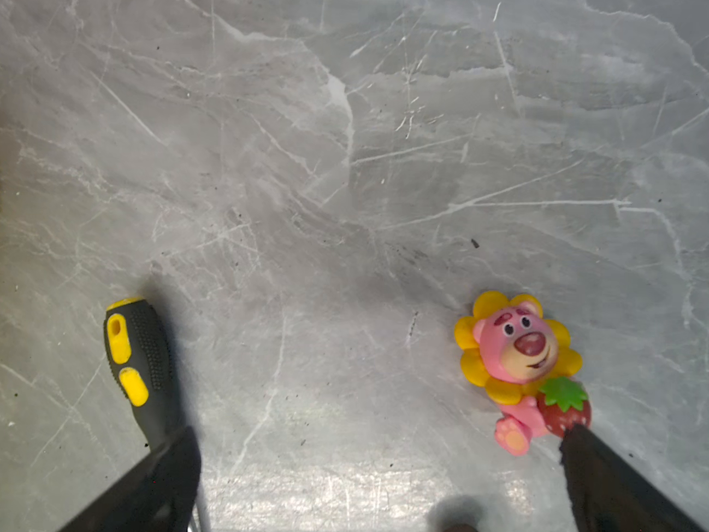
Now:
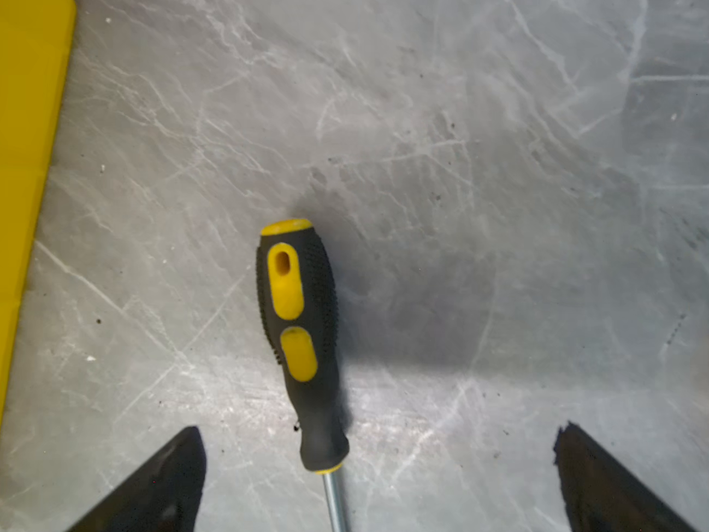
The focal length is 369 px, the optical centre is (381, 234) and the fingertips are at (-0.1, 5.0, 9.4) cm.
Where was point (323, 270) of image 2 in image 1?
[147, 327]
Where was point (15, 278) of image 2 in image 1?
out of view
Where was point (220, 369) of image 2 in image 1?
[101, 414]
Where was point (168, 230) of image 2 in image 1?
[60, 321]
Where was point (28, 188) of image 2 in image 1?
out of view
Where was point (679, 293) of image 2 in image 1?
[410, 297]
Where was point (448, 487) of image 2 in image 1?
[270, 473]
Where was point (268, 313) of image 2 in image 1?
[111, 362]
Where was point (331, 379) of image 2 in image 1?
[164, 402]
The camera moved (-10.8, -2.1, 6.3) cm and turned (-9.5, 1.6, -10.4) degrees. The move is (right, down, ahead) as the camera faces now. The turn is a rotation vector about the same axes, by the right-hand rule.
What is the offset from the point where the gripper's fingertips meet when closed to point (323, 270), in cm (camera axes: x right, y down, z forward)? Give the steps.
Same point in image 1: (147, 327)
Lens distortion: small
Without the rotation = (147, 327) rotated by (9.5, -1.6, 10.4) degrees = (129, 221)
Disparity in x = 129 − 323 = -194 px
Pixels from centre = 129 − 381 = -252 px
Depth = (focal length × move right − pixels from centre × move ahead) / disparity = (369 × (-10.8) − (-252) × 6.3) / (-194) = (-3985.2 − (-1587.6)) / (-194) = -2397.6 / (-194) = 12.4 cm
Right of the camera = (x − centre x) × depth / focal length = (323 − 381) × 12.4 / 369 = -1.9 cm
Down from the camera = (y − centre y) × depth / focal length = (270 − 234) × 12.4 / 369 = 1.2 cm
Offset = (right, down, depth) − fingertips = (-1.9, 1.2, 12.4) − (-0.1, 5.0, 9.4) = (-1.8, -3.8, 3.0) cm
Between the fingers? no
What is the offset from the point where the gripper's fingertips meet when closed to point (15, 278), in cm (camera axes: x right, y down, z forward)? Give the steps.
Same point in image 1: out of view, so can't triangulate
Estimated depth ≈ 13.7 cm
Right of the camera = (x − centre x) × depth / focal length = (15 − 381) × 13.7 / 369 = -13.6 cm
Down from the camera = (y − centre y) × depth / focal length = (278 − 234) × 13.7 / 369 = 1.6 cm
Offset = (right, down, depth) − fingertips = (-13.6, 1.6, 13.7) − (-0.1, 5.0, 9.4) = (-13.5, -3.4, 4.3) cm
Between the fingers? no
